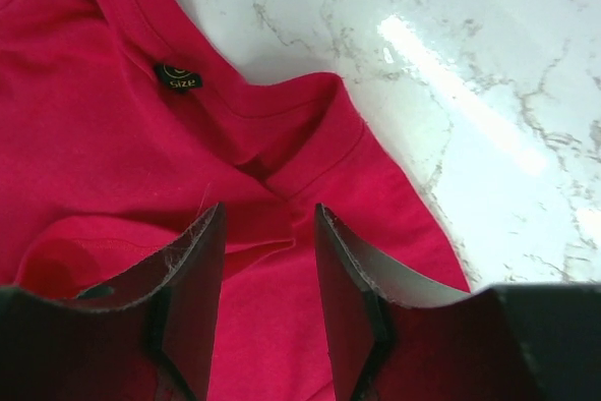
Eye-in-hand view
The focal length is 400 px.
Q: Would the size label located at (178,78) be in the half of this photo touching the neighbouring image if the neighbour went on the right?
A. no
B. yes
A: A. no
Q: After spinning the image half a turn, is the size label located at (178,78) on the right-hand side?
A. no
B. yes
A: B. yes
